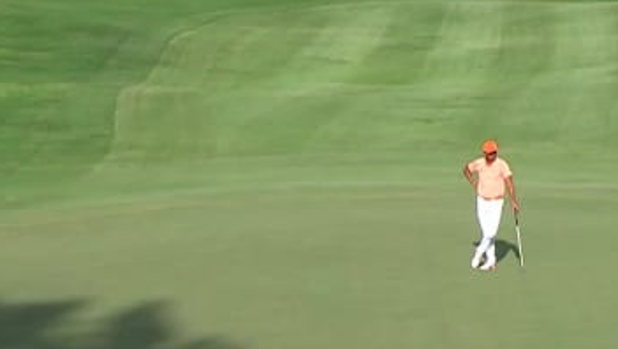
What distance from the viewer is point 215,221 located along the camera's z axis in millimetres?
25967

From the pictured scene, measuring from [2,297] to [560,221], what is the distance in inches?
375

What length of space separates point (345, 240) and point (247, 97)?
17.9 metres

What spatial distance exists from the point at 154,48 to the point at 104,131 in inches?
410

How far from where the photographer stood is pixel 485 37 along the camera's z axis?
48.0 metres

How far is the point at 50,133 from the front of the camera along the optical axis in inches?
1474

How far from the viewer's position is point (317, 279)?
842 inches

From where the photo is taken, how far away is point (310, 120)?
126ft

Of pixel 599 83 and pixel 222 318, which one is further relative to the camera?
pixel 599 83

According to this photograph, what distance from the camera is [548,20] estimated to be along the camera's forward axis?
50.6 meters

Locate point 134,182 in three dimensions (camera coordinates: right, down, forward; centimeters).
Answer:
(-362, 17, 3195)

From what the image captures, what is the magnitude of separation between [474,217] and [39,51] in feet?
80.2

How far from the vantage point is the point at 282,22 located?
170 ft

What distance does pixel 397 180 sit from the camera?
30.6m

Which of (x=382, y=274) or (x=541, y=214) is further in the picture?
(x=541, y=214)

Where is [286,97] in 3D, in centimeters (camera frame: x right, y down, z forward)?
(-60, -205, 4096)

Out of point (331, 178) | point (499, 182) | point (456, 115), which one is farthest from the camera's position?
point (456, 115)

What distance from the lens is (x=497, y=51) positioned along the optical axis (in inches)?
1803

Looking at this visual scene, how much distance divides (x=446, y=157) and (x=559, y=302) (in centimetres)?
1394

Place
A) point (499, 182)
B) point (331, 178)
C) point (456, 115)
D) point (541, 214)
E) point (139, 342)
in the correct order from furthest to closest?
point (456, 115)
point (331, 178)
point (541, 214)
point (499, 182)
point (139, 342)

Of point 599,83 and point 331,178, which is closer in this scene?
point 331,178

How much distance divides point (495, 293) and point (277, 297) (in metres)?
2.97

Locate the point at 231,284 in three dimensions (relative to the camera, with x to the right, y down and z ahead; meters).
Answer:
(-1.08, 1.54, 21.31)
